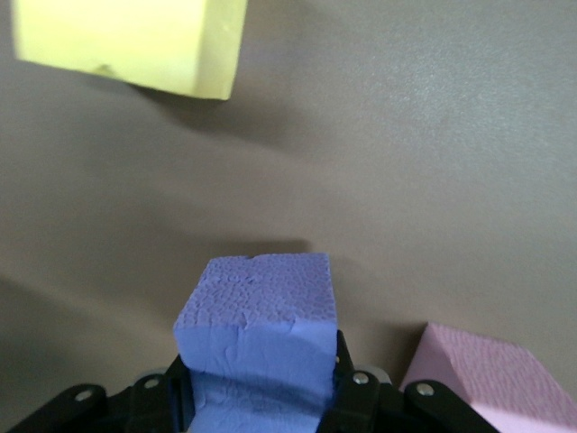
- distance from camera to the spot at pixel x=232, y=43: 14 cm
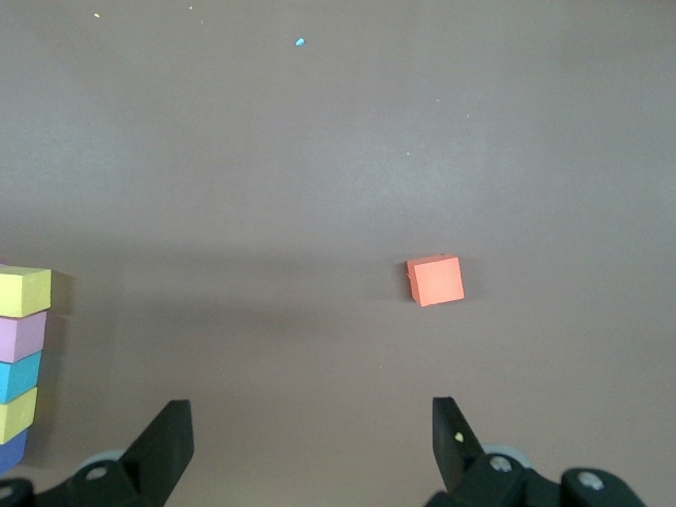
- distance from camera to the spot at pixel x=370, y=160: 60 cm
